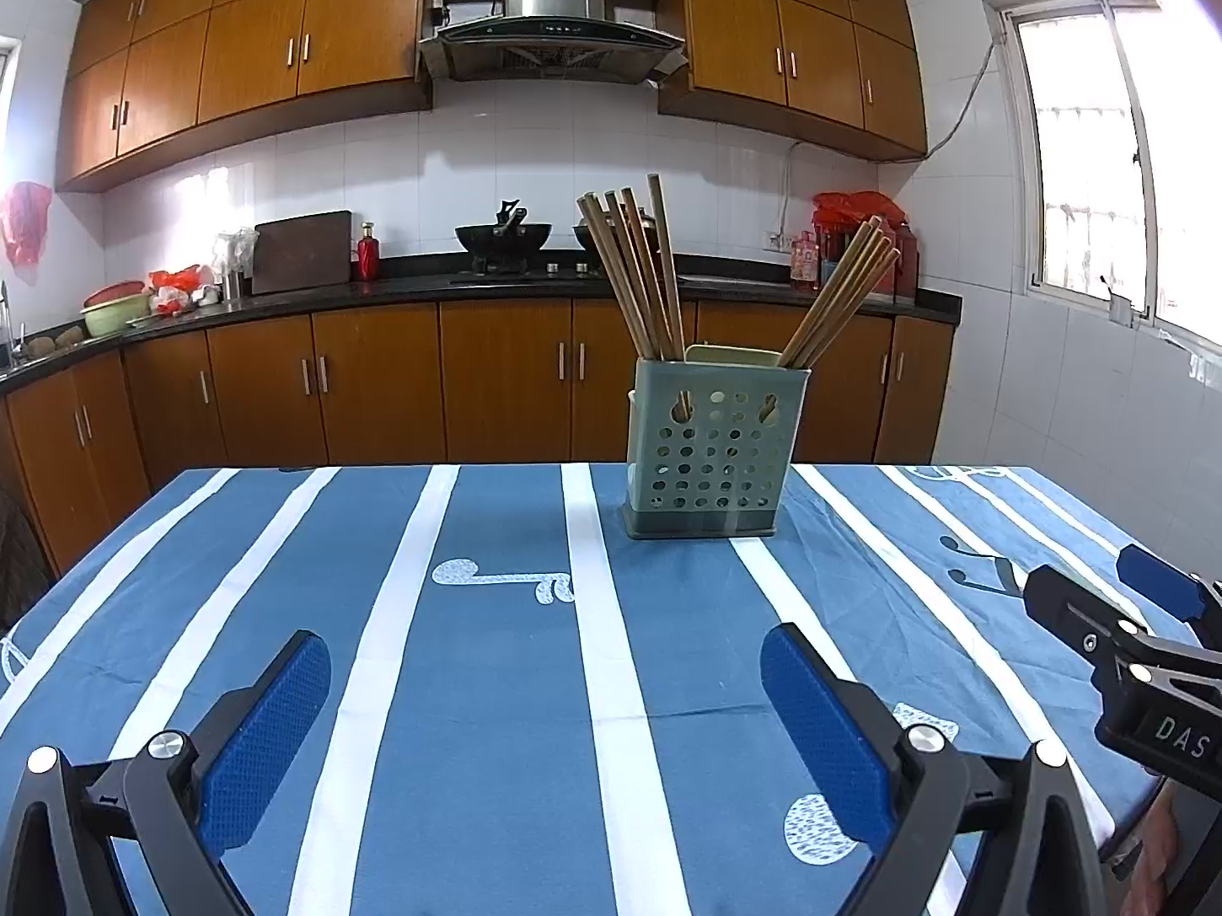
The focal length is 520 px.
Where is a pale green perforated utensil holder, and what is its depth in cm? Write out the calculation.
Location: (709, 473)
Edges: (708, 537), (722, 346)
Size in pixels = sqrt((722 - 708)**2 + (537 - 346)**2) = 192 px
Real size ~ 15.3 cm
Depth = focal length * real size / size in pixels = 520 * 15.3 / 192 = 41.4 cm
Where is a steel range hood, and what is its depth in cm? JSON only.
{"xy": [569, 35], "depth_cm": 116.0}
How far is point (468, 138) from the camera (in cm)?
162.5
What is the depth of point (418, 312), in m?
1.36
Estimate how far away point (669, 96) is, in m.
1.50
